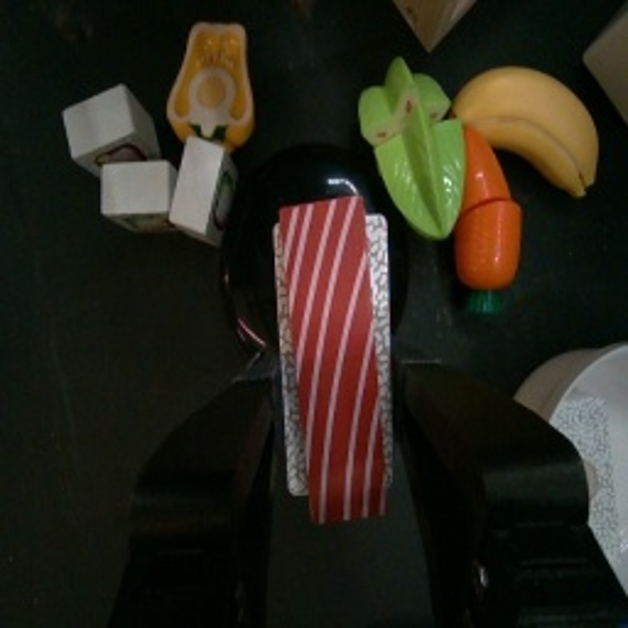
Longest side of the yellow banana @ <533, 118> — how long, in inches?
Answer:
3.2 in.
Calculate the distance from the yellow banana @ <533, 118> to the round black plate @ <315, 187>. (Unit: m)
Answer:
0.128 m.
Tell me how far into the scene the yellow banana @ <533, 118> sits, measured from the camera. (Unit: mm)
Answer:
219 mm.
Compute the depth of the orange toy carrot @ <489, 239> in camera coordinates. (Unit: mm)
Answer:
209 mm.
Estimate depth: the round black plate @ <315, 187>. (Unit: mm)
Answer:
230 mm.
